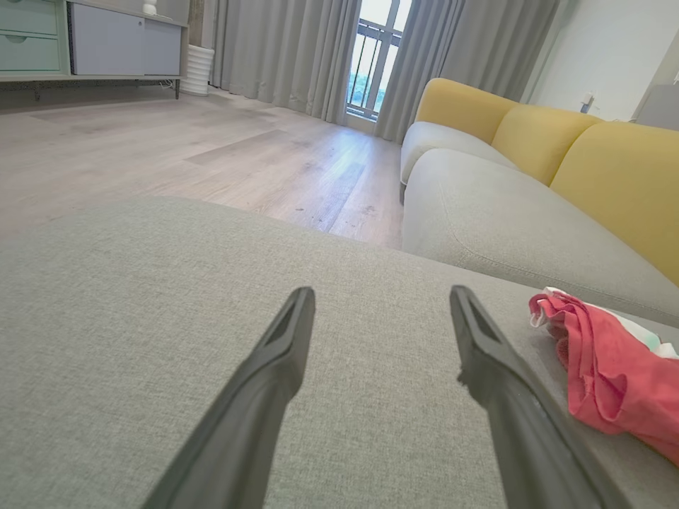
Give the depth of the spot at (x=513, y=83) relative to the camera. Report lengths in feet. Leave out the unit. 10.4
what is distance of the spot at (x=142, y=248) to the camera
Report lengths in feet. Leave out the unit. 1.0
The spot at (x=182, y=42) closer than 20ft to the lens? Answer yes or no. Yes.
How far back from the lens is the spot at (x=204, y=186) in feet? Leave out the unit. 4.6
